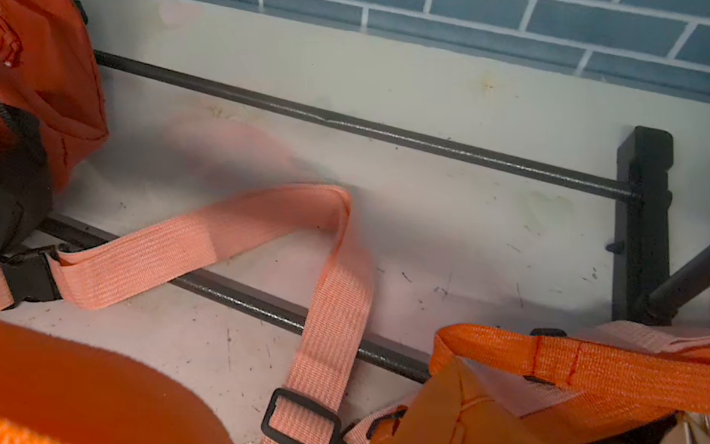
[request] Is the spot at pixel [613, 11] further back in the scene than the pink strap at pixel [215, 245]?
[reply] yep
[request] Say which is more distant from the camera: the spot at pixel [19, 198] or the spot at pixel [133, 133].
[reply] Looks like the spot at pixel [133, 133].
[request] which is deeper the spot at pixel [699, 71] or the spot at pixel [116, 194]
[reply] The spot at pixel [699, 71] is more distant.
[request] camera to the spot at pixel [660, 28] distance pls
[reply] Its depth is about 20.3 inches.
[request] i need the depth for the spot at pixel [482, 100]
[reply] That's 20.1 inches.
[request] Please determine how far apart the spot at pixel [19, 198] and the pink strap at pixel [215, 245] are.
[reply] Looks like 5.5 inches.
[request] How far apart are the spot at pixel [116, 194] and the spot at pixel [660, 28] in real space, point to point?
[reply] The distance is about 19.4 inches.
